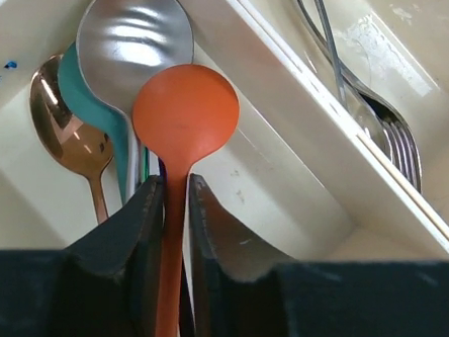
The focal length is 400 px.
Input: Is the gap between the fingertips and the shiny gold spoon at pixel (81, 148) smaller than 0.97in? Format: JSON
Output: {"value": false}
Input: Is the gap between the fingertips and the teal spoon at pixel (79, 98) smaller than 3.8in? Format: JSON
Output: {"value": true}
